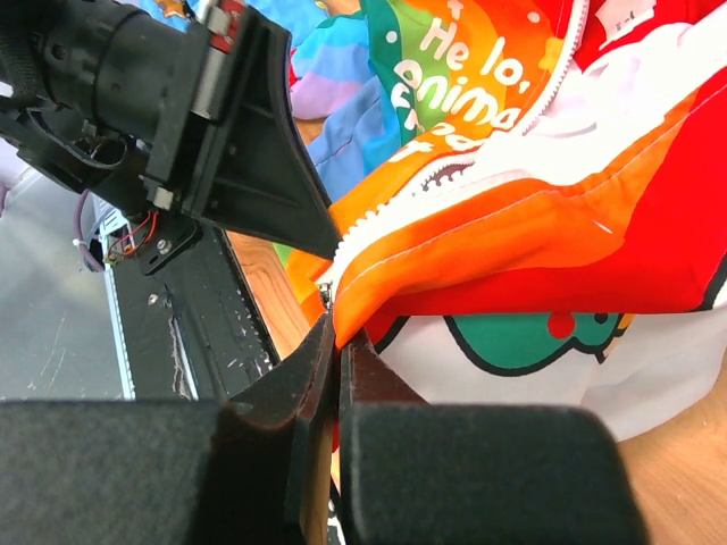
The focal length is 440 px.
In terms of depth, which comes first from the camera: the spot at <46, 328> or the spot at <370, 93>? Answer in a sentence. It looks like the spot at <370, 93> is nearer.
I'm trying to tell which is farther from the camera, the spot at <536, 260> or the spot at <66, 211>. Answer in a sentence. The spot at <66, 211> is farther.
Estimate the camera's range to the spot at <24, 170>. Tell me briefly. About 65 cm.
